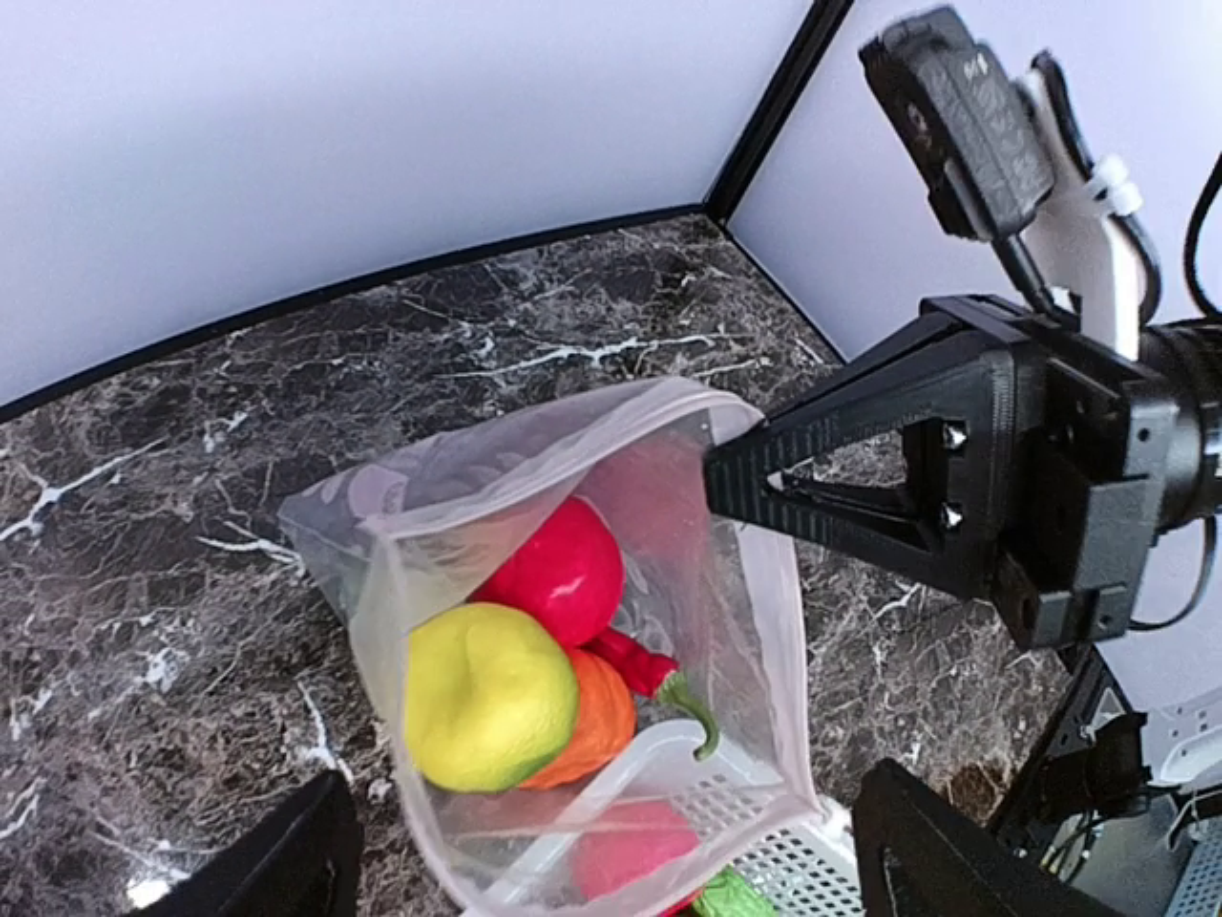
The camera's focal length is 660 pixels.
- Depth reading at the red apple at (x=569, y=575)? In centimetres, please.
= 27
